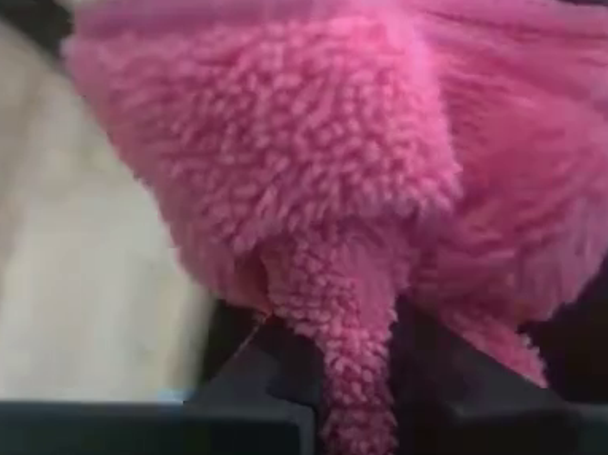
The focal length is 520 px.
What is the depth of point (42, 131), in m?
0.472
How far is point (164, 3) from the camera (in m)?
0.083
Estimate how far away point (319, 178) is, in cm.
7.8
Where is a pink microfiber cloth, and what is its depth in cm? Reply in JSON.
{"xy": [397, 126], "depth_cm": 7.9}
